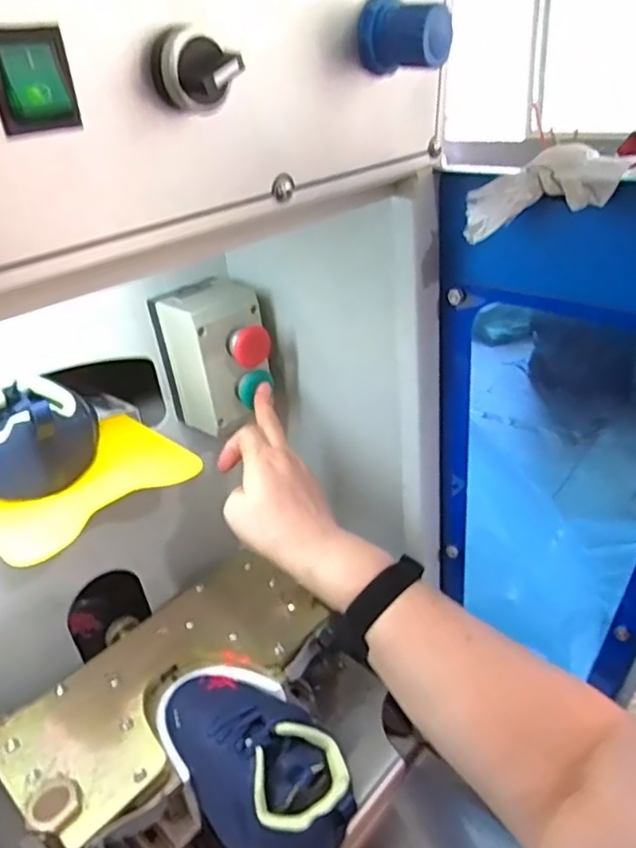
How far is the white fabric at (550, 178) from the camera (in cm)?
34.9
